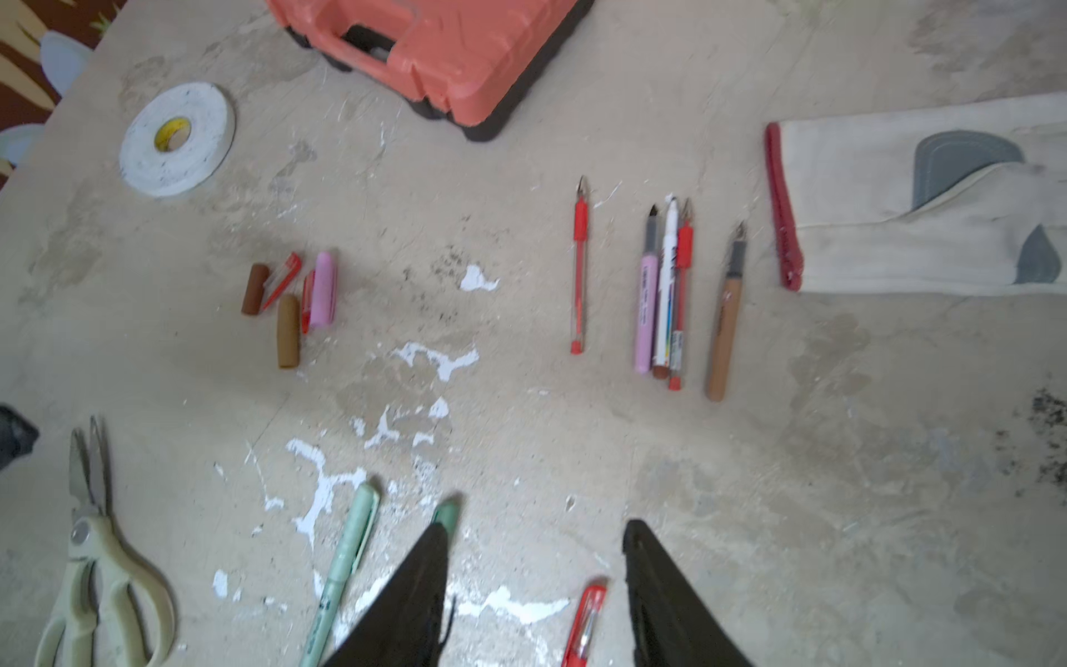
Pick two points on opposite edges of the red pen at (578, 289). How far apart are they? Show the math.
Actual size ≈ 14.1 cm
Edge pixels: (577, 354), (582, 176)
Apparent size = √((582 - 577)² + (354 - 176)²) = 178 px
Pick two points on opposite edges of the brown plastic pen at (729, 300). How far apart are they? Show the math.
Actual size ≈ 12.8 cm
Edge pixels: (713, 400), (743, 223)
Apparent size = √((743 - 713)² + (400 - 223)²) = 180 px
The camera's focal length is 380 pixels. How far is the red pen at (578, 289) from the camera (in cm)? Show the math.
Depth = focal length · actual size / apparent size = 380 · 14.1 / 178 = 30.1 cm
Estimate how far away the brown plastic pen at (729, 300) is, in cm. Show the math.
Depth = focal length · actual size / apparent size = 380 · 12.8 / 180 = 27.0 cm
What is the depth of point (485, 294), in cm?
29.5
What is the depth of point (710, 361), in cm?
25.8
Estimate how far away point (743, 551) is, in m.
0.23
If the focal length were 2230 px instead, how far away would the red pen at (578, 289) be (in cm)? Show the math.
Depth = focal length · actual size / apparent size = 2230 · 14.1 / 178 = 176.6 cm
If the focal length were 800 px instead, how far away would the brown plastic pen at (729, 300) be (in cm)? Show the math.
Depth = focal length · actual size / apparent size = 800 · 12.8 / 180 = 56.9 cm
